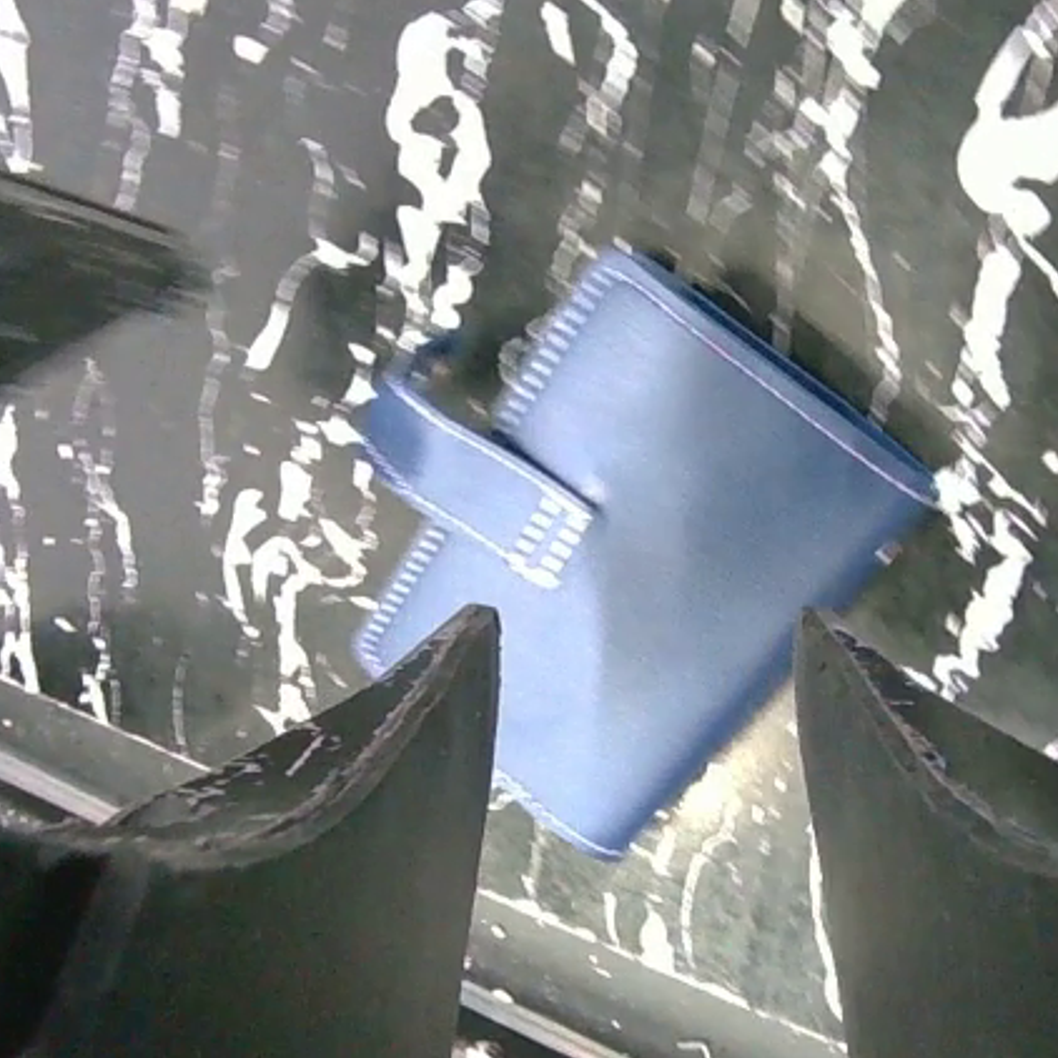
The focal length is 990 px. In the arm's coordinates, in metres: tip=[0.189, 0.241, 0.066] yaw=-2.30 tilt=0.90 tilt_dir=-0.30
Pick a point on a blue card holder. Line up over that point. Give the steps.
Blue card holder: at (665, 490)
Going straight down, the gripper lands at: (746, 602)
Error right in the picture ≈ -0.014 m
Error up in the picture ≈ 0.021 m
Picture right, in the arm's axes = (cos(yaw), sin(yaw)) = (cos(-2.30), sin(-2.30)) = (-0.666, -0.746)
Picture up, in the arm's axes = (-sin(yaw), cos(yaw)) = (0.746, -0.666)
Move = error right × picture right + error up × picture up = -0.014 × (-0.666, -0.746) + 0.021 × (0.746, -0.666) = (0.025, -0.004) m
Goal = tip + move = (0.189, 0.241) + (0.025, -0.004) = (0.214, 0.237) m
Length of the move = √(0.025² + (-0.004)²) = 0.025 m
Already lined up (within 0.02 m)? 0.025 ≥ 0.02, so no
